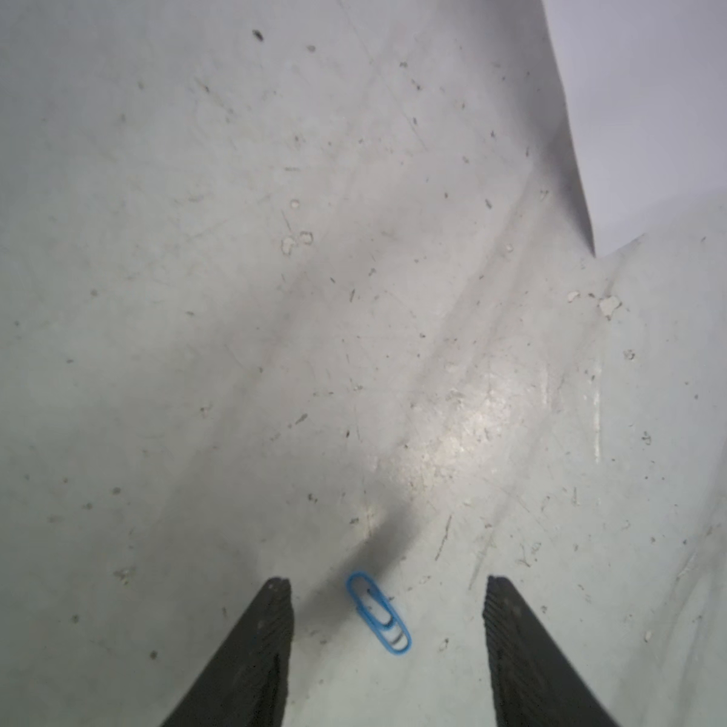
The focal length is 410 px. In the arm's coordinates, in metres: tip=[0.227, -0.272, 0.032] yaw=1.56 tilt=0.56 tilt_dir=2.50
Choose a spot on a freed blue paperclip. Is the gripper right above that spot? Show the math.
Freed blue paperclip: pixel (378, 612)
Spot straight below the gripper: (358, 561)
Gap right in the picture ≈ 0.006 m
Gap up in the picture ≈ -0.015 m
Picture right, in the arm's axes = (cos(yaw), sin(yaw)) = (cos(1.56), sin(1.56)) = (0.011, 1.000)
Picture up, in the arm's axes = (-sin(yaw), cos(yaw)) = (-1.000, 0.011)
Move = gap right * picture right + gap up * picture up = 0.006 * (0.011, 1.000) + (-0.015) * (-1.000, 0.011) = (0.015, 0.006) m
Target = tip + move = (0.227, -0.272) + (0.015, 0.006) = (0.242, -0.266) m
Length of the move = sqrt(0.015^2 + 0.006^2) = 0.016 m
Lined up (within 0.02 m)? 0.016 < 0.02, so yes
